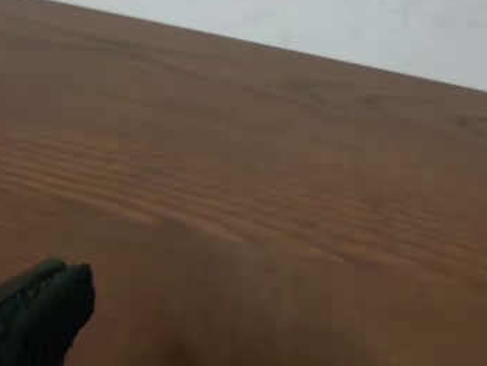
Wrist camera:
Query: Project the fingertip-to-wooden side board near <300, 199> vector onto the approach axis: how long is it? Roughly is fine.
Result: ~10 inches.
